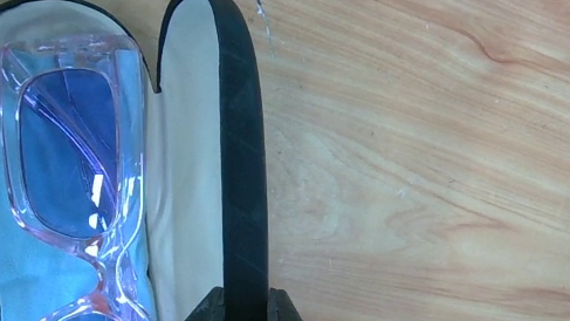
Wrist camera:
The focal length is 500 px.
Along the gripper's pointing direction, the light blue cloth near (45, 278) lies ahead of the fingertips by 1.3 cm.
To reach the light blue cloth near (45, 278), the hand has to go left.
